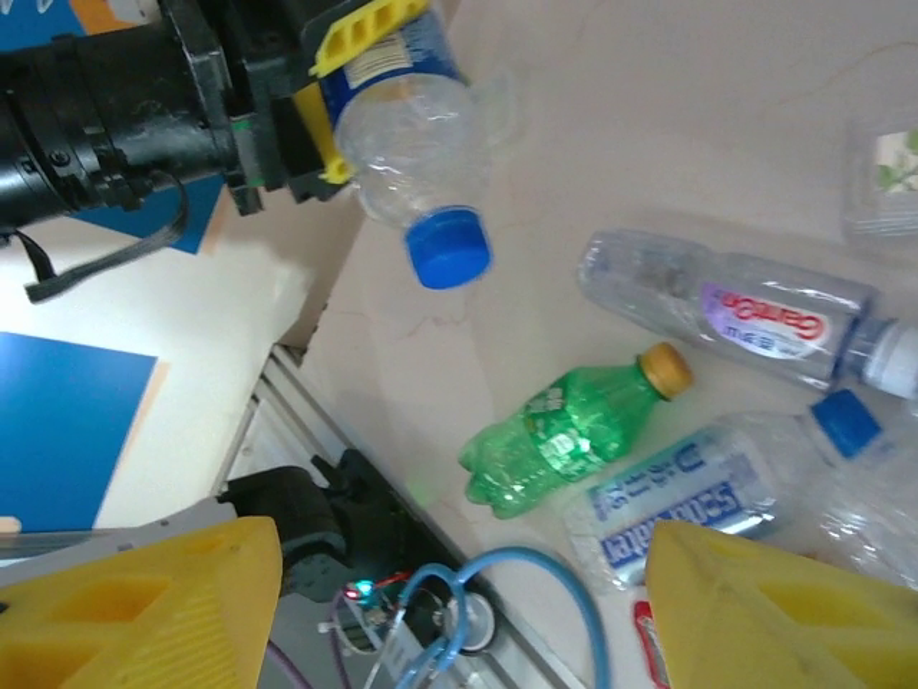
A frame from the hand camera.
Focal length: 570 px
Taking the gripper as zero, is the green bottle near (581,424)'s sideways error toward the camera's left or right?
right
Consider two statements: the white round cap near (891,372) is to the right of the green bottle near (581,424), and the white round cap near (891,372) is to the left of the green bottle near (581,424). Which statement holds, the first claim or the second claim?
the first claim
